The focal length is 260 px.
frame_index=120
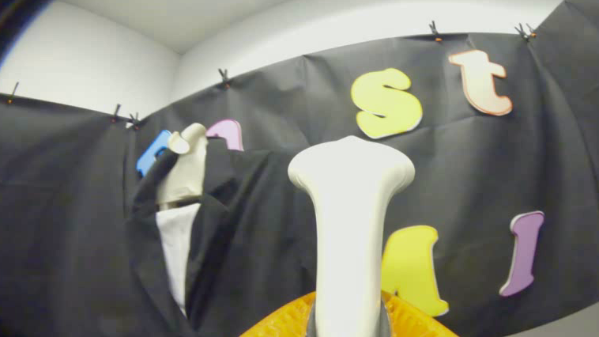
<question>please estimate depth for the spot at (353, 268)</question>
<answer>0.116 m</answer>
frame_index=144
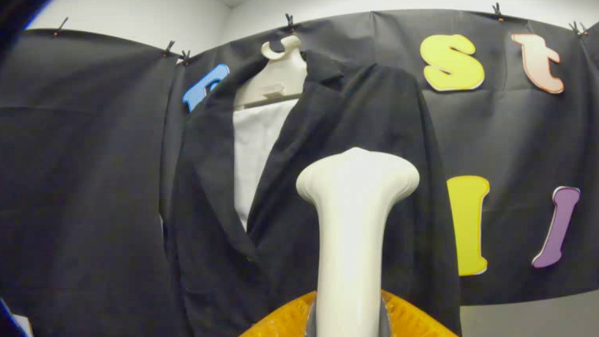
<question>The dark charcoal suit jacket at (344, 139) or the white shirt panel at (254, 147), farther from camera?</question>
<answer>The white shirt panel</answer>
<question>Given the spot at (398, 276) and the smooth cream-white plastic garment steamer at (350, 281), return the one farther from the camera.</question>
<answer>The spot at (398, 276)</answer>
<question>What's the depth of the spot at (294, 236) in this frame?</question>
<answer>0.282 m</answer>
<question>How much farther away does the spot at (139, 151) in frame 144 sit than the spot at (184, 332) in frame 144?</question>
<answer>0.504 m</answer>
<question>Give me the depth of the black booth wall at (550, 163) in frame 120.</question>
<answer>0.468 m</answer>
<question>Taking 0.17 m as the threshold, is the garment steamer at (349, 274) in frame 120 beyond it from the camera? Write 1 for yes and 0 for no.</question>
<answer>0</answer>
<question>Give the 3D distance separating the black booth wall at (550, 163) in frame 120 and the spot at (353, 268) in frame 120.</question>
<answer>0.778 m</answer>
